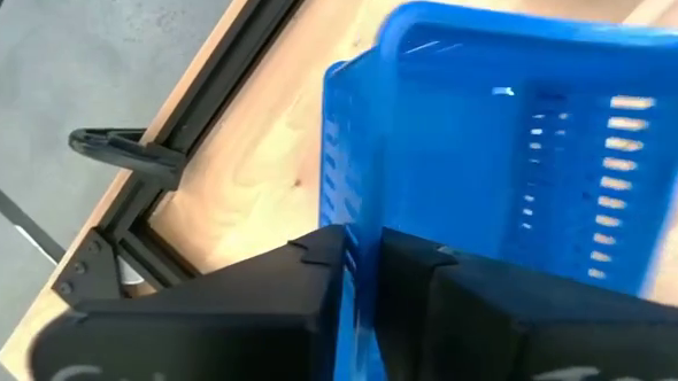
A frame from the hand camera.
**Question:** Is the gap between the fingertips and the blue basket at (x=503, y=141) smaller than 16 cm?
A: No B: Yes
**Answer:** B

